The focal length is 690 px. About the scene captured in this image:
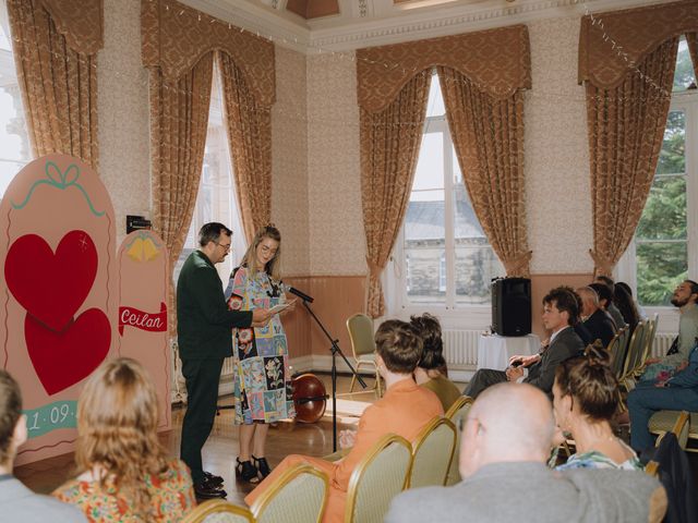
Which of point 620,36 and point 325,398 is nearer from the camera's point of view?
point 325,398

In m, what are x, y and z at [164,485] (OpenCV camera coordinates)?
(-0.46, 0.56, 1.72)

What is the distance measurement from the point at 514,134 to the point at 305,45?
3044 millimetres

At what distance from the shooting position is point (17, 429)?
60.2 inches

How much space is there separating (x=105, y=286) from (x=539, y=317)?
15.9 feet

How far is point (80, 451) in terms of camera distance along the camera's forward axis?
163 cm

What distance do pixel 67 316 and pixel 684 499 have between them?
4198mm

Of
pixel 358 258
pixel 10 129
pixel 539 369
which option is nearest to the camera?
pixel 539 369

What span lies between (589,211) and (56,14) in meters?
5.67

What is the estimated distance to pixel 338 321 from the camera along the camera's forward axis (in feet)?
29.8

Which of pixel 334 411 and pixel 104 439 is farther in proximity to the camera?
pixel 334 411

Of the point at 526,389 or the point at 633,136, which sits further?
the point at 633,136

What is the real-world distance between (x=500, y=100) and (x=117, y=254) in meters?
4.67

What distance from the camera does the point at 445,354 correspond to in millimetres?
8438

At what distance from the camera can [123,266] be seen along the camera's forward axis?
5492mm

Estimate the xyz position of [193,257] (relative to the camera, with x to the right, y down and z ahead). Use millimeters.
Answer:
(-920, -23, 4105)

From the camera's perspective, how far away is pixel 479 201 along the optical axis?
810 cm

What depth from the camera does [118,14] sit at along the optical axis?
20.8ft

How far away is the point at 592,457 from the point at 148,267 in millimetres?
4344

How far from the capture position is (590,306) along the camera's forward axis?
543cm

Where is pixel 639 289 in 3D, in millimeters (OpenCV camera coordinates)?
(3266, 312, 7793)

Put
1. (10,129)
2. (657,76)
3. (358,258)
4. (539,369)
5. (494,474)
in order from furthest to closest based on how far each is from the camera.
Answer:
(358,258)
(657,76)
(10,129)
(539,369)
(494,474)

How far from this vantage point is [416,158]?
8484 millimetres
